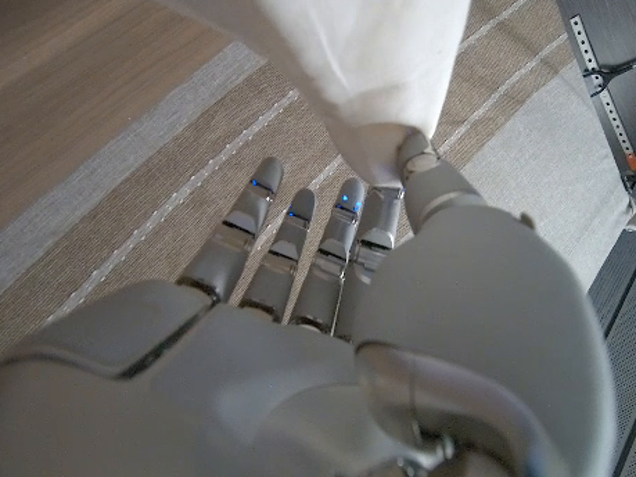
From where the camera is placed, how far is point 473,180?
22.01 inches

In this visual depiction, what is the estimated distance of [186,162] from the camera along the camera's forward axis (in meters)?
0.412

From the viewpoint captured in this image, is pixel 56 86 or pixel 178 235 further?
pixel 178 235

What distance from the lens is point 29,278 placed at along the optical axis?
0.362m

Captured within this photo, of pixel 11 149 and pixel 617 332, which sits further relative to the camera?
pixel 617 332

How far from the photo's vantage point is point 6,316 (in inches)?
13.98

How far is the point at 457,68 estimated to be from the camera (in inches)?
21.85

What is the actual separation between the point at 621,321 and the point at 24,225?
1805mm

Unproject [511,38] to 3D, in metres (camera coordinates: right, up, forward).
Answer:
(0.391, 0.371, 0.601)

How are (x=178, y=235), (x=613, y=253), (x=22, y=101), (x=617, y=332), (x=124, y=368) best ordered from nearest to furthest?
(x=124, y=368) < (x=22, y=101) < (x=178, y=235) < (x=617, y=332) < (x=613, y=253)

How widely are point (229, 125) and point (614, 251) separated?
1.842 meters

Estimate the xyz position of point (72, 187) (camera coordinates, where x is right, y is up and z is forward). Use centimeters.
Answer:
(-27.4, 5.2, 37.7)

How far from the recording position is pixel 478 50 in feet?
1.877

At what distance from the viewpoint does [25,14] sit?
20.1 cm

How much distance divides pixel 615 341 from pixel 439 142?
1.273 meters

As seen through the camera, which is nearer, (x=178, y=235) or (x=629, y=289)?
(x=178, y=235)

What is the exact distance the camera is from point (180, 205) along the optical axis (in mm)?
409

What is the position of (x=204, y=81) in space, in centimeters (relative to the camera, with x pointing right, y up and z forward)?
(-14.5, 18.7, 42.3)

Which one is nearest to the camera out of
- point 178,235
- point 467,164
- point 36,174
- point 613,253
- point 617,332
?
point 36,174

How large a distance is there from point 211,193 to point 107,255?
13.4 cm

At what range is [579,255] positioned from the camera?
652mm

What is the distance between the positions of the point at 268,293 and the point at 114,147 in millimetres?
368

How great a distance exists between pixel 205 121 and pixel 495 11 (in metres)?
0.583
